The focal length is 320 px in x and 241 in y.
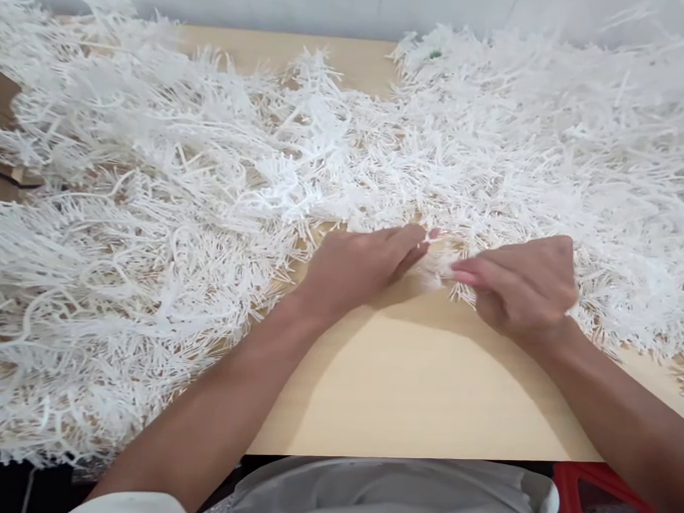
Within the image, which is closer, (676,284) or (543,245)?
(543,245)

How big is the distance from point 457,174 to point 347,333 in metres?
0.234

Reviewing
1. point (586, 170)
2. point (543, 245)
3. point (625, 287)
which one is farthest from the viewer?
point (586, 170)

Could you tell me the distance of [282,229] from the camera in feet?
1.057

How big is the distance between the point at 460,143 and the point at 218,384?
36.3 cm

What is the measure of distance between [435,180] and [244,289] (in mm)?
236

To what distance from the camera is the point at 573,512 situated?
0.638 meters

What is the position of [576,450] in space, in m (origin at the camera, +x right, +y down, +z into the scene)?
(0.208, 0.227, 0.230)

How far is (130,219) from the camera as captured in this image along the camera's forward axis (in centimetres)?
30.4

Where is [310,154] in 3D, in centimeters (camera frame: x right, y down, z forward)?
(-2.8, -12.5, 33.2)

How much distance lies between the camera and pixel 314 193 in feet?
0.970

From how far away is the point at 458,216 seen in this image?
1.055 ft

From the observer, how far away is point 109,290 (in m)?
0.254

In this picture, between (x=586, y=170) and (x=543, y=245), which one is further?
(x=586, y=170)

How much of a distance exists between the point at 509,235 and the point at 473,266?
0.146 meters

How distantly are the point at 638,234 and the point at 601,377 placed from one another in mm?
196

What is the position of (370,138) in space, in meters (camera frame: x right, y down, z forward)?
(0.033, -0.163, 0.368)

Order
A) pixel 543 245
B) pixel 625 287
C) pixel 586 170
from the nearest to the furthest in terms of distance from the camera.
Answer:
1. pixel 543 245
2. pixel 625 287
3. pixel 586 170

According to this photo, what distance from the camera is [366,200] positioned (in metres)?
0.315

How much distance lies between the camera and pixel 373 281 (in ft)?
0.805

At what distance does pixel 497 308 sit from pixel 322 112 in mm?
302

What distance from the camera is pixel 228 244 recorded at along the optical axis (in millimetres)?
315
